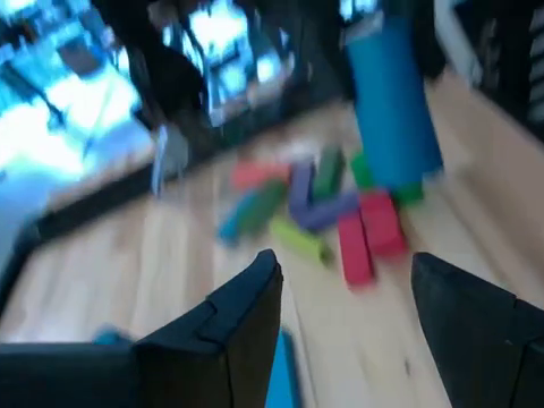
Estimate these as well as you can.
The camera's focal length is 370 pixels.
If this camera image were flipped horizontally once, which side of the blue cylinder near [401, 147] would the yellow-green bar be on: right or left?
Right.

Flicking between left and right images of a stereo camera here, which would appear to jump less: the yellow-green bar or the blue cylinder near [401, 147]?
The yellow-green bar.

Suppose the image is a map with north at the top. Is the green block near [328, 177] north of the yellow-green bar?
Yes.

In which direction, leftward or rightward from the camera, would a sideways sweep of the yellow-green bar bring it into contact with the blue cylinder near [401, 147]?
Rightward.

